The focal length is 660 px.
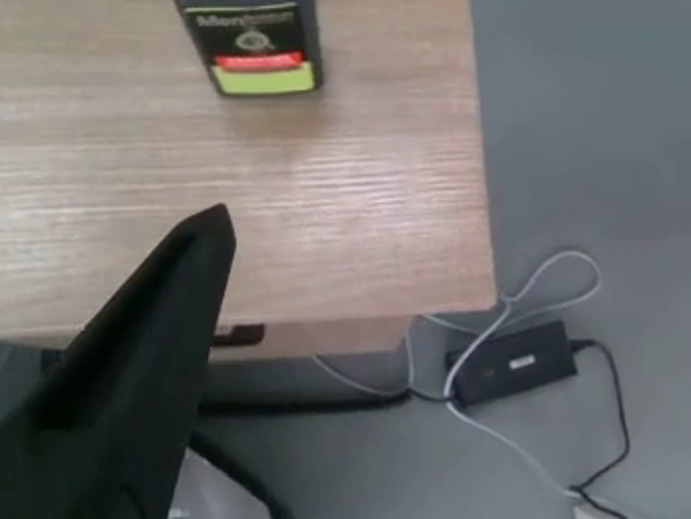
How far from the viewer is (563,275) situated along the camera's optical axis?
1.10 m

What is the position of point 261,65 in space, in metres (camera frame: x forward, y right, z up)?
(0.354, -0.042, 0.102)

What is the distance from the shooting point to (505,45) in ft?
3.97

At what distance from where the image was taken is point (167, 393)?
0.09m

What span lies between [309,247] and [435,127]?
0.10 m

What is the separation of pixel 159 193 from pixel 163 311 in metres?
0.30

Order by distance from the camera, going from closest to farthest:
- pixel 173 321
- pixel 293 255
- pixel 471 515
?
pixel 173 321 → pixel 293 255 → pixel 471 515

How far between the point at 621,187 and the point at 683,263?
0.18 m

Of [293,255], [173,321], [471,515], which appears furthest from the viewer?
[471,515]

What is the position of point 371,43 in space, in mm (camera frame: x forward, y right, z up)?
(401, 17, 132)

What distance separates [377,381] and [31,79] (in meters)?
0.74

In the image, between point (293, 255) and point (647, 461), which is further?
point (647, 461)

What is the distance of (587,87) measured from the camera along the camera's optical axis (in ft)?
3.90

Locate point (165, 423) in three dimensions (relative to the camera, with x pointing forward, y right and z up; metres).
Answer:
(0.093, -0.024, -0.022)

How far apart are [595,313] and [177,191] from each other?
2.921ft

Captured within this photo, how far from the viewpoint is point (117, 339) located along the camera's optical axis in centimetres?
9.2

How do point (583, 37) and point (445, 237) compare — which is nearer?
point (445, 237)

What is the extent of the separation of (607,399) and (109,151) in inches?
35.84

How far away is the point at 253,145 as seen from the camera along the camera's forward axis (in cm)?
38.8

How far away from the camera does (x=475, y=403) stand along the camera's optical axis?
3.244ft

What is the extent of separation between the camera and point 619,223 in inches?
44.55

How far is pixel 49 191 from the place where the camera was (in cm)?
38.4

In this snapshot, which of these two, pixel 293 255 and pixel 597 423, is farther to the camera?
pixel 597 423
